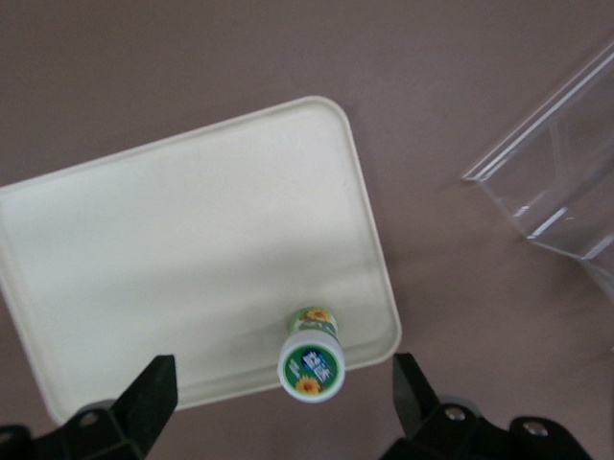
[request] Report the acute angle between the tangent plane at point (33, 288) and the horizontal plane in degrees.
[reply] Approximately 5 deg.
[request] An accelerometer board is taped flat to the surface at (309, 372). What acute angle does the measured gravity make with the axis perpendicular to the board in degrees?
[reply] Approximately 4 deg.
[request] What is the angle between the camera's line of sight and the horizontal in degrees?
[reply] Approximately 83 deg.
